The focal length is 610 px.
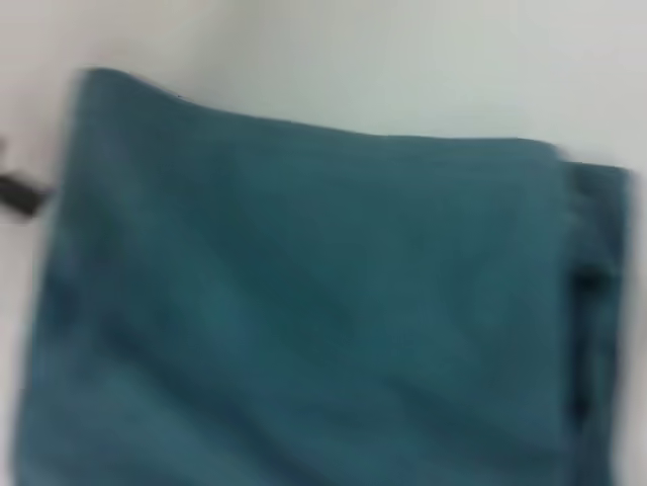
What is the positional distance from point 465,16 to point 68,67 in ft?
0.72

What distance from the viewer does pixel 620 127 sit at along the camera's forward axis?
29.8 centimetres

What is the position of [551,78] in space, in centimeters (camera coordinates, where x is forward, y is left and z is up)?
(31.0, -11.1, 8.3)

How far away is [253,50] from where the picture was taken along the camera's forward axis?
337 millimetres

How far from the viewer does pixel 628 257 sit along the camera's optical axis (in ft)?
0.92

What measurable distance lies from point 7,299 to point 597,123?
30.7 centimetres

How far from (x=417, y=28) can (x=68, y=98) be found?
0.19 meters

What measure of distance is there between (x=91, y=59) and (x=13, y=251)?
0.378 feet

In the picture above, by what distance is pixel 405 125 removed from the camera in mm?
313

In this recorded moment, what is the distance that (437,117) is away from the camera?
31.2 centimetres

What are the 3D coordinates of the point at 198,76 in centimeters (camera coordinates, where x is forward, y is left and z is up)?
(33.7, 7.2, 9.2)

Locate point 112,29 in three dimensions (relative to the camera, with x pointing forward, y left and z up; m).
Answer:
(0.352, 0.124, 0.122)

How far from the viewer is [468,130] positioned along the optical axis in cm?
30.8

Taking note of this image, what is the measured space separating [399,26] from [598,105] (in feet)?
0.36

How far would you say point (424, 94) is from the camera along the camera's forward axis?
0.32 meters

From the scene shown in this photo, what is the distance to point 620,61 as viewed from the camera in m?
0.31

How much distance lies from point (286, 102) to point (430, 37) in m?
0.08

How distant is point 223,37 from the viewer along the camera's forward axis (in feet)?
1.12
